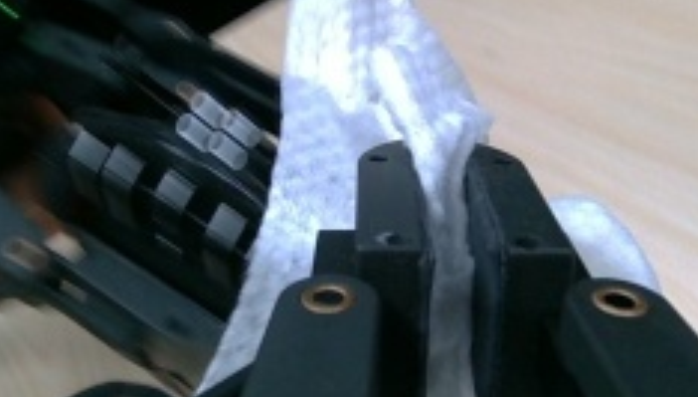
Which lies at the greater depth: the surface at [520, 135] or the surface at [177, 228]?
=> surface at [520, 135]
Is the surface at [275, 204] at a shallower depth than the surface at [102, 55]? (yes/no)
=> Yes.
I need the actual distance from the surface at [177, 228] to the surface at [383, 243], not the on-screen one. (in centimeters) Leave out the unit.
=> 7.3
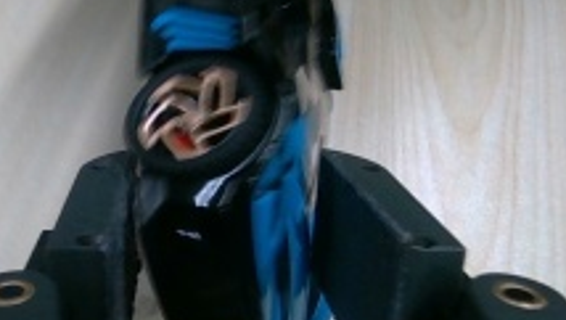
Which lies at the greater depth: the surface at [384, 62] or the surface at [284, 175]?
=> surface at [384, 62]
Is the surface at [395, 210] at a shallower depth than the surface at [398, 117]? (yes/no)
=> Yes.
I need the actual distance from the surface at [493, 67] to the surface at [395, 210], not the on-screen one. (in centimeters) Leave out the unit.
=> 13.0
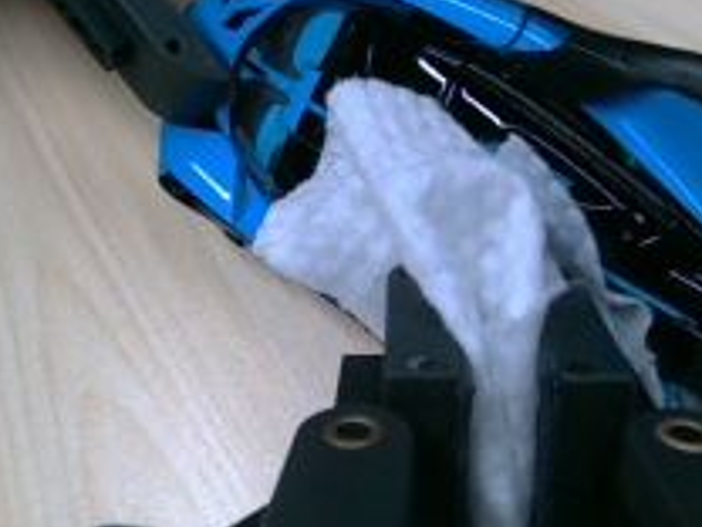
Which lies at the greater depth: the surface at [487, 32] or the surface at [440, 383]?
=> surface at [487, 32]
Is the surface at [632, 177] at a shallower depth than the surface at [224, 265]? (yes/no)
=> Yes.
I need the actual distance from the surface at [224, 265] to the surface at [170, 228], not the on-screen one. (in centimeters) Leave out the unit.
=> 2.0
